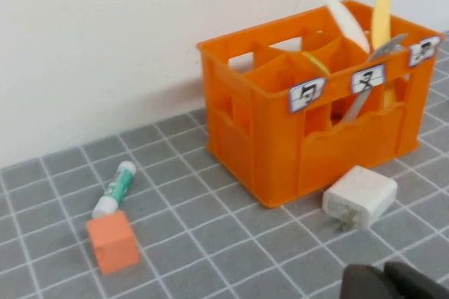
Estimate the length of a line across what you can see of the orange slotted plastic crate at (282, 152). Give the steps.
Physical span ~ 21.9 cm
Opposite edges: (209, 132), (432, 67)
Span in the image = sqrt((432 - 209)**2 + (132 - 67)**2) = 232 px
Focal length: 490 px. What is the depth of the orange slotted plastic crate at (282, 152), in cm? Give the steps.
Distance from the camera = focal length * physical span / span in the image = 490 * 21.9 / 232 = 46.3 cm
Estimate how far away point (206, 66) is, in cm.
49.4
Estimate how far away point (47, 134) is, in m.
0.570
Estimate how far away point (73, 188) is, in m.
0.525
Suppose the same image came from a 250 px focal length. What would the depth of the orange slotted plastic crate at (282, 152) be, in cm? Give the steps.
Distance from the camera = focal length * physical span / span in the image = 250 * 21.9 / 232 = 23.6 cm
